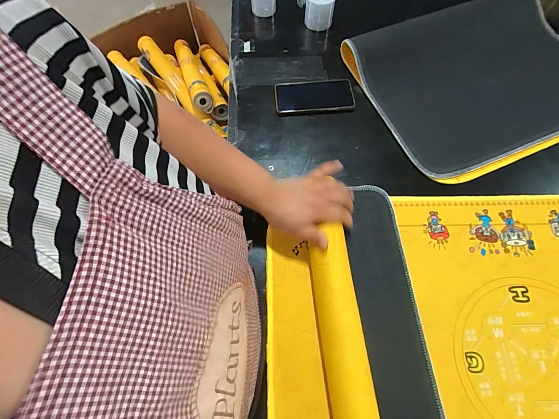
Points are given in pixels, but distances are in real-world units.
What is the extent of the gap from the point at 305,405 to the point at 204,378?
0.842 ft

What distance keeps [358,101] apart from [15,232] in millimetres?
607

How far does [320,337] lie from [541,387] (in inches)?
12.79

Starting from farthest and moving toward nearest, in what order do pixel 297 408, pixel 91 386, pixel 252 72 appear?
1. pixel 252 72
2. pixel 297 408
3. pixel 91 386

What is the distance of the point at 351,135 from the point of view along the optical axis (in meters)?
0.580

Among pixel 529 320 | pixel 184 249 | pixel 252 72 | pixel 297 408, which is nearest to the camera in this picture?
pixel 184 249

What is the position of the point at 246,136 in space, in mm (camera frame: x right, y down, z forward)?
(-68, -150, 590)

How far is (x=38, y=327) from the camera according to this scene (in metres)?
0.139

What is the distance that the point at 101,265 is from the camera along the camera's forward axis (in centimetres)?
16.4

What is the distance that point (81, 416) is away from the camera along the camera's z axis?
14.6cm

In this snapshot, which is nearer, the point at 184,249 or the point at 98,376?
the point at 98,376

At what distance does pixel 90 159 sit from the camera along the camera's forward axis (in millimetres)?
171

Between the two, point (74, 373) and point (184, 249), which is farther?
point (184, 249)

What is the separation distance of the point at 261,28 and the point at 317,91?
0.919 feet

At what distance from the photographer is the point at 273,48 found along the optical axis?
69.4 cm

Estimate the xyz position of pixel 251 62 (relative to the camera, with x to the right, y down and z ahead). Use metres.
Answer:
(-0.066, -0.342, 0.663)

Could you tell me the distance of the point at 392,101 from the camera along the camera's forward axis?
63.4 centimetres

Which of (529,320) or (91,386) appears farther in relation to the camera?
(529,320)

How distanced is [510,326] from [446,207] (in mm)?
205

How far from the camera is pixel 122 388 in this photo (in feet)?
0.540

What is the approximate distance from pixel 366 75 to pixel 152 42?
85.2 cm

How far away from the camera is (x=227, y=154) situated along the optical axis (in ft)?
1.324

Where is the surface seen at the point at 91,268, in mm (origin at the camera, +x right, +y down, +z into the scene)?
(-105, 33, 160)
